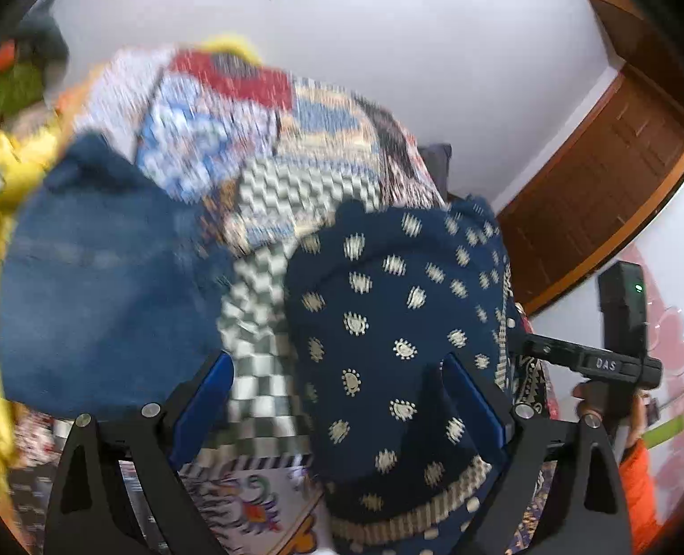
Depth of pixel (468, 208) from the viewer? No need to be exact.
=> I'd say 0.20 meters.
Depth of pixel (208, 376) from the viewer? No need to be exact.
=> I'd say 0.09 meters.
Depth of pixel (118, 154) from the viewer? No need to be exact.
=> I'd say 0.19 meters.
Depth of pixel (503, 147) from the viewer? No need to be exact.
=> I'd say 1.47 meters.
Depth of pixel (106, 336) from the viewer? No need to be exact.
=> I'd say 0.14 meters.
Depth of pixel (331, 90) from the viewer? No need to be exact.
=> I'd say 0.50 meters.
